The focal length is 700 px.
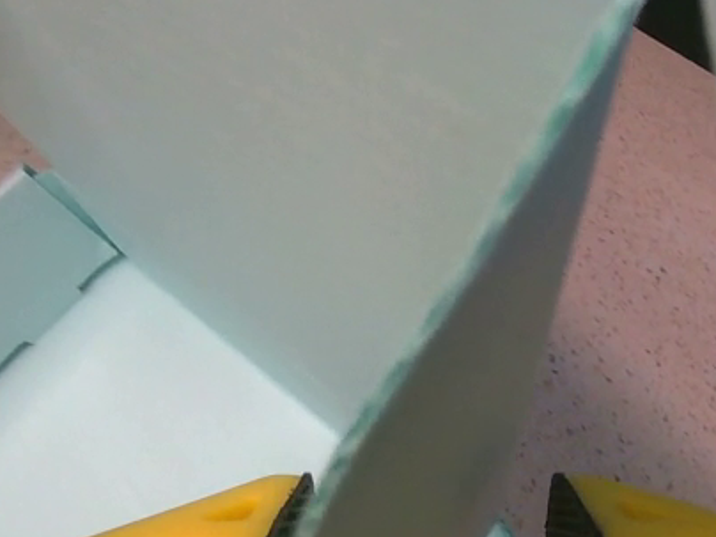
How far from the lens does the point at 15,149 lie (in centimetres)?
39.3

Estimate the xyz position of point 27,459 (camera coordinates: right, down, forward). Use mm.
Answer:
(-105, 61, 232)

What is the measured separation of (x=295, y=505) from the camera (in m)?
0.08

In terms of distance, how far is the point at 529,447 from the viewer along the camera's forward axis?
29.2 centimetres

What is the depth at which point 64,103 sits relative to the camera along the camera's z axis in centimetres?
14.7

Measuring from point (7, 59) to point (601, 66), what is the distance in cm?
14.2

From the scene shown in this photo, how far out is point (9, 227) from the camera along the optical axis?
7.81 inches

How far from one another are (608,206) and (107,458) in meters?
0.32

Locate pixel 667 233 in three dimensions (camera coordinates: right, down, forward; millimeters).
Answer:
(189, -22, 407)

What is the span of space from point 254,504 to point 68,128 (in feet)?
0.35

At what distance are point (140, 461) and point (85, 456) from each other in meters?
0.02

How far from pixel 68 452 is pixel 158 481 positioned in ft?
0.10

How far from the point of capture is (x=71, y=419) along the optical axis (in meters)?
0.24

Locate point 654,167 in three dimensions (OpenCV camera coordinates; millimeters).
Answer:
(203, -69, 457)

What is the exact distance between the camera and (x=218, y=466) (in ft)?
0.74

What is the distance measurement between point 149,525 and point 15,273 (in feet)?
0.51

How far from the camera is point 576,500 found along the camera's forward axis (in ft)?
0.26

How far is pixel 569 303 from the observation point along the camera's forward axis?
35.6 centimetres
